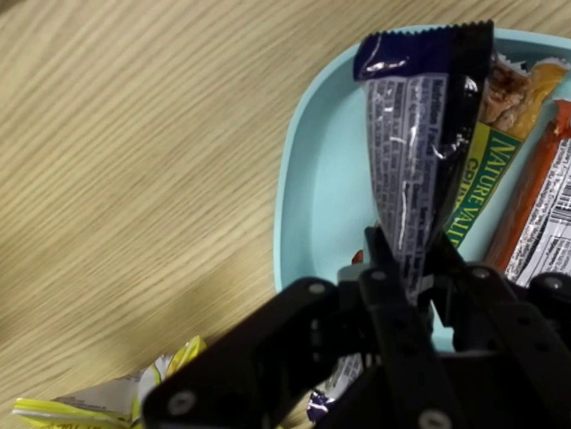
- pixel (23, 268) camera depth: 30.1 cm
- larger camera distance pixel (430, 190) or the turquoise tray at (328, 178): the turquoise tray at (328, 178)
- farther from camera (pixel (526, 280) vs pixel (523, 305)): pixel (526, 280)
